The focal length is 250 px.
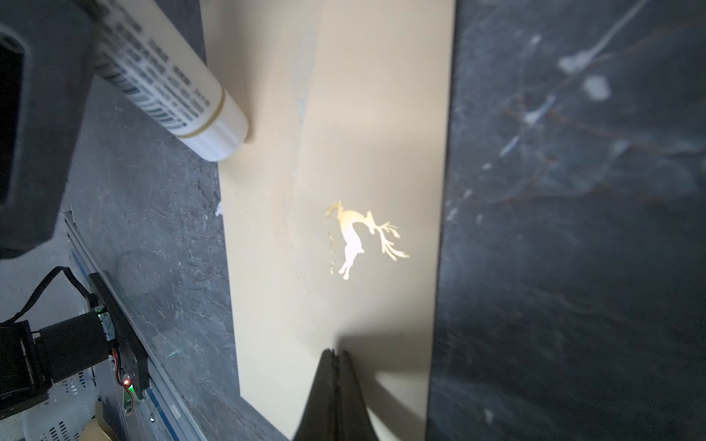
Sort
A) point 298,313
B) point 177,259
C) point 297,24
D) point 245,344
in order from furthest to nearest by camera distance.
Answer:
point 177,259 > point 245,344 > point 298,313 > point 297,24

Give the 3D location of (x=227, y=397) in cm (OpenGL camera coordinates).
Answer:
(-7.5, -11.3, -16.8)

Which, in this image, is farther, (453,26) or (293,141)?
(293,141)

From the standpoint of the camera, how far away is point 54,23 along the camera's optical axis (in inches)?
1.99

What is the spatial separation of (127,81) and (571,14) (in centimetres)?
10.5

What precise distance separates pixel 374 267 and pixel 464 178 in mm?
37

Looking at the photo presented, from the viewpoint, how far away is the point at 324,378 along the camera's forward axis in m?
0.08

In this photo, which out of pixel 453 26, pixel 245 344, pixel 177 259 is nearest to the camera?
pixel 453 26

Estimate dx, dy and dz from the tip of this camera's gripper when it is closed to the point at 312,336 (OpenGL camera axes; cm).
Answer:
(-1.0, 0.5, -1.0)

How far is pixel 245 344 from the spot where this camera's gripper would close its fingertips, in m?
0.07

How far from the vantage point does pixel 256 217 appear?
0.11 m

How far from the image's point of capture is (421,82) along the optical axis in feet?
0.21

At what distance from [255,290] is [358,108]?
9.4 centimetres

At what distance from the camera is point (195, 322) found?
0.590 ft

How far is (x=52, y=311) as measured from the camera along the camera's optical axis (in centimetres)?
52.1

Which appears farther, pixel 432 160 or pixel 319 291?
pixel 319 291

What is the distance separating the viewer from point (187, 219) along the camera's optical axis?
0.16 m

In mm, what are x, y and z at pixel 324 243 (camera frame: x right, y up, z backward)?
(-5, -8, -91)

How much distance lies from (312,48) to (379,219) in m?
0.06

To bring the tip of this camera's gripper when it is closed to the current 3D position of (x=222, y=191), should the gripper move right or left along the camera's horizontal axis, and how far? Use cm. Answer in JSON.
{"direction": "left", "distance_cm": 5.8}

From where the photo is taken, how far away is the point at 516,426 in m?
0.06

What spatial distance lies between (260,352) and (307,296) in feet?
0.18

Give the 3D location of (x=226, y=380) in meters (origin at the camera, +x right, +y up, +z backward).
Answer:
(-0.073, -0.099, -0.164)

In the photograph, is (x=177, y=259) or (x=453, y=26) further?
(x=177, y=259)

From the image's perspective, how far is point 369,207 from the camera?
7.8 centimetres

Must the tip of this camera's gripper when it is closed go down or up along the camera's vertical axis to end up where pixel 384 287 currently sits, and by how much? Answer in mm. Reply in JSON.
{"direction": "up", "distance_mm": 30}

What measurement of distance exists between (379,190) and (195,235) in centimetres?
13.2
